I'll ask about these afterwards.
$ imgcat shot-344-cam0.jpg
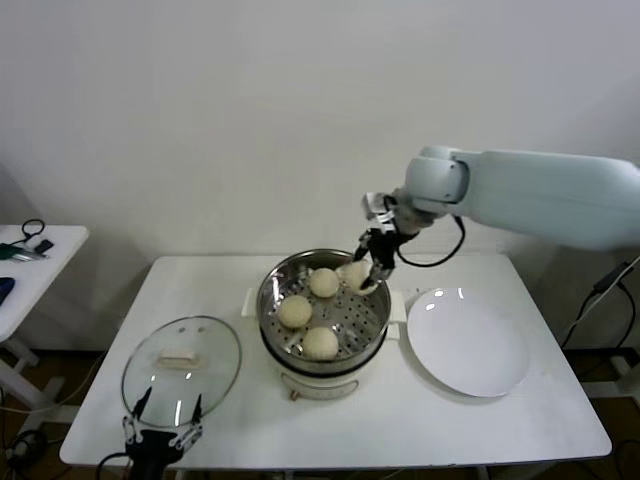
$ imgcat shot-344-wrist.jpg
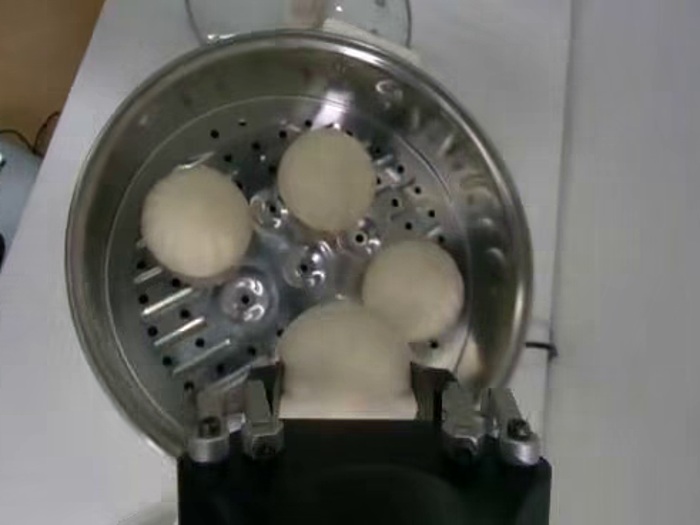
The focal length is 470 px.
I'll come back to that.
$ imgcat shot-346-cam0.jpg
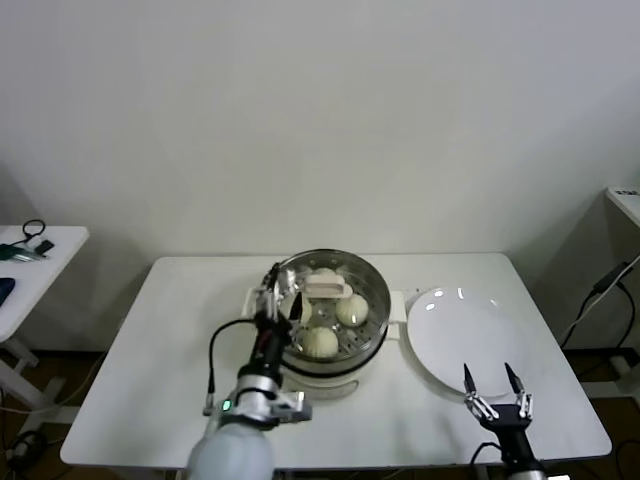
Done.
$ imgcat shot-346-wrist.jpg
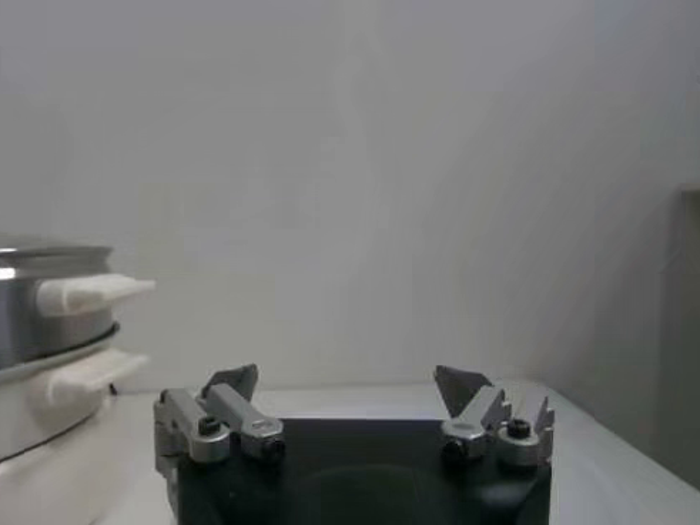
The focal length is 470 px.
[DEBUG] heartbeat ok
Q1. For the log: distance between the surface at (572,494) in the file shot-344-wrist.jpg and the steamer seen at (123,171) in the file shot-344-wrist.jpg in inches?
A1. ~20.6 inches.

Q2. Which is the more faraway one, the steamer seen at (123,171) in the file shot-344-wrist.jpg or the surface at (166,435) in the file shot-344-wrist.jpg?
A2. The steamer seen at (123,171) in the file shot-344-wrist.jpg.

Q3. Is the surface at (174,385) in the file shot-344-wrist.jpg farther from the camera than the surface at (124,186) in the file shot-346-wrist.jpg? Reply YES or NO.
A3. NO.

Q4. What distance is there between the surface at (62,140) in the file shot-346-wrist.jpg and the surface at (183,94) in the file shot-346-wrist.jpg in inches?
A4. ~7.5 inches.

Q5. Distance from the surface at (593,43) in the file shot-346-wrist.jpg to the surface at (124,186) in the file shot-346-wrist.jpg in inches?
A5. ~28.1 inches.

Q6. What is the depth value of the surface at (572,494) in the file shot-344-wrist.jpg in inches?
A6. ~19.5 inches.

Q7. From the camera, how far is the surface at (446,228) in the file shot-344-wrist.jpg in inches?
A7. ~14.7 inches.

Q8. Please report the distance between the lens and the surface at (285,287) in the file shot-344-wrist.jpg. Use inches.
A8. ~13.8 inches.

